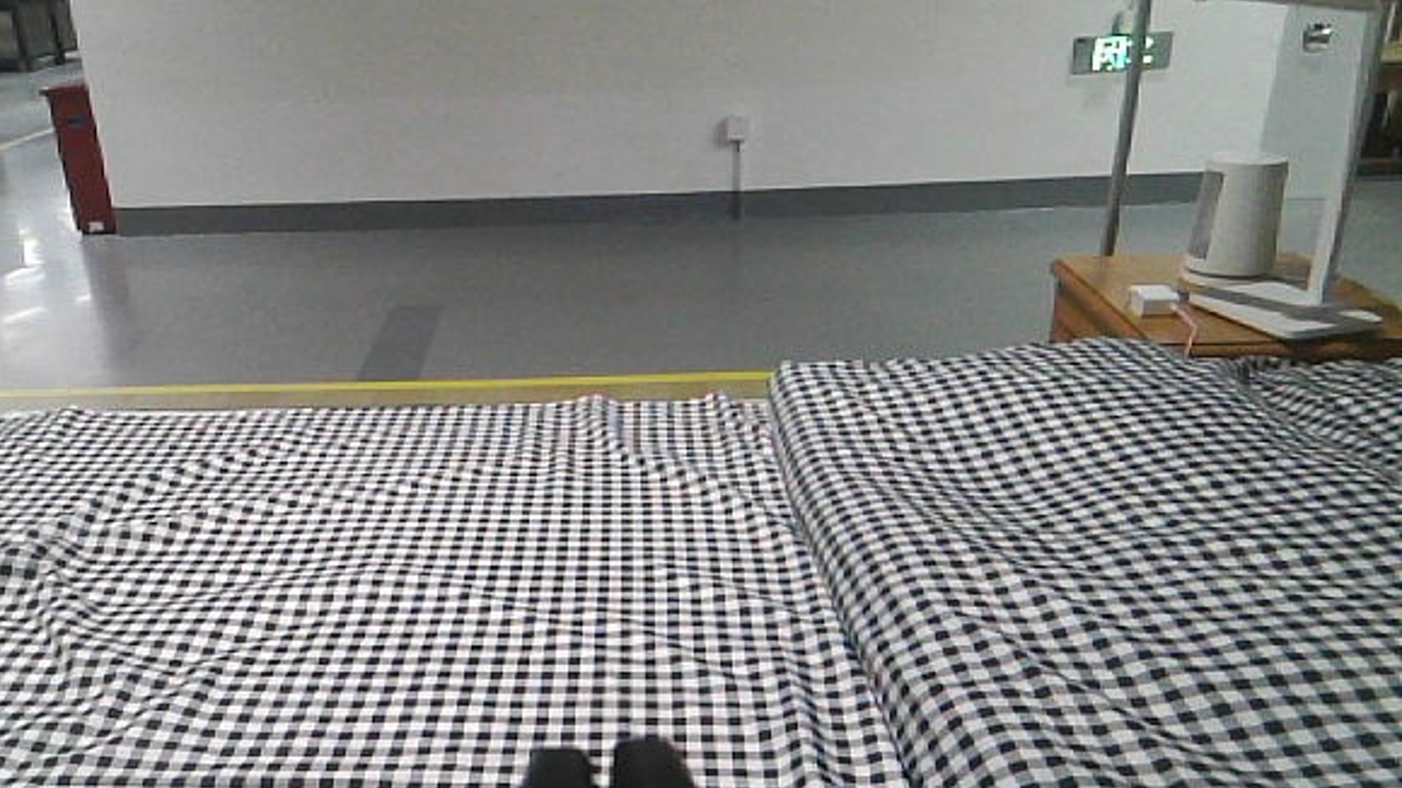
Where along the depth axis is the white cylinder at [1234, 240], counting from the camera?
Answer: 1.81 m
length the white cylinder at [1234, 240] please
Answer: 0.18 m
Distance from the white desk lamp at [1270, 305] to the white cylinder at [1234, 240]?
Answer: 0.16 m
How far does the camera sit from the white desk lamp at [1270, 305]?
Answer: 1.70 m
